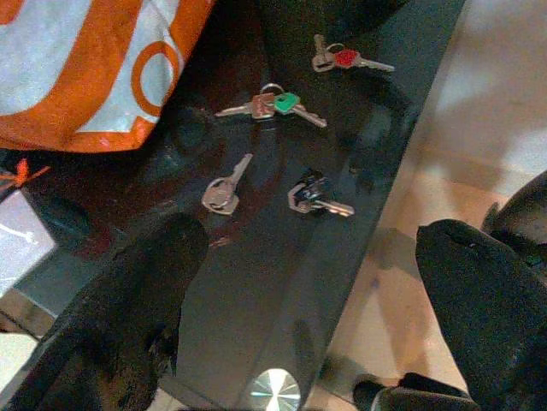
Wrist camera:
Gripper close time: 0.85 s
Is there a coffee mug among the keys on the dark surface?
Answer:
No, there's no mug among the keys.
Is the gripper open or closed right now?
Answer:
The gripper is open, with its fingers well apart.
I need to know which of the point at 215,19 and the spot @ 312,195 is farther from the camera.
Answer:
The point at 215,19.
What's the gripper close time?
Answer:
The gripper close time is 0.85 s.
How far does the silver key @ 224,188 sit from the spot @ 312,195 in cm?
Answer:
6.1cm.
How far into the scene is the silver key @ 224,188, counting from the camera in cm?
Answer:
23.7cm.
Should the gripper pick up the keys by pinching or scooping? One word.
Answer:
Pinching
